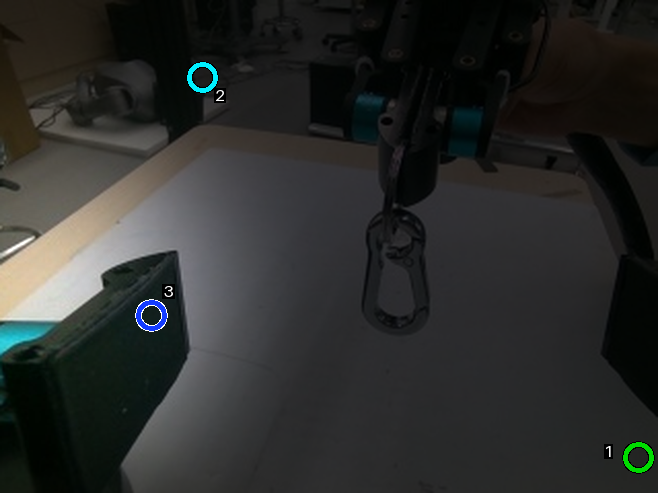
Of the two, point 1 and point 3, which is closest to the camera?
Point 3
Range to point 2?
Around 297.0 centimetres
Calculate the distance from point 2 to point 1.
Around 314.5 centimetres
